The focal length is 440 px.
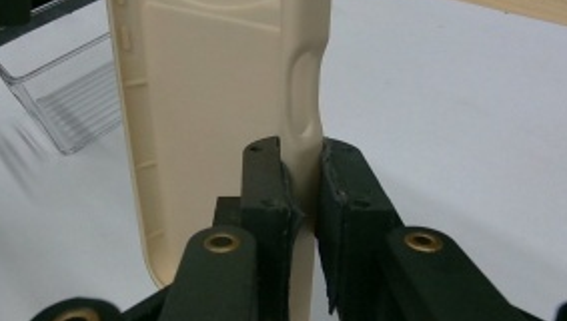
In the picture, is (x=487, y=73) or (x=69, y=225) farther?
(x=487, y=73)

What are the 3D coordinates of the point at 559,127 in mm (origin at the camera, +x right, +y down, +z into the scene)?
(176, -21, 285)

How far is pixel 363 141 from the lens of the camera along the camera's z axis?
29.8 centimetres

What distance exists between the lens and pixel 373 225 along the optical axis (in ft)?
0.249

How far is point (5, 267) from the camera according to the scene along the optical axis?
0.260 m

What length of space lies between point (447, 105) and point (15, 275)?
0.303m

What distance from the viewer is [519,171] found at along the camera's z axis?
0.265 meters

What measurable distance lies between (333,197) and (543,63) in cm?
32.0

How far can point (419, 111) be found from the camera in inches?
12.26

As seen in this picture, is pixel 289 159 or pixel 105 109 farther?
pixel 105 109

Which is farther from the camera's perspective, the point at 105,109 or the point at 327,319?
the point at 105,109

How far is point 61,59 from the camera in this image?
0.286 metres

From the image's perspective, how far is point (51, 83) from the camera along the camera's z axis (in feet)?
0.958

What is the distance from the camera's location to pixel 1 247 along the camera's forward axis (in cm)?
27.0

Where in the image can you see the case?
(209, 59)

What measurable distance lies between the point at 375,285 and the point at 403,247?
0.012 m

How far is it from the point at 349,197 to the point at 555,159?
0.793ft

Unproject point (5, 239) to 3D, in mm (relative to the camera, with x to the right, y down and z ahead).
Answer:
(-182, 52, 275)
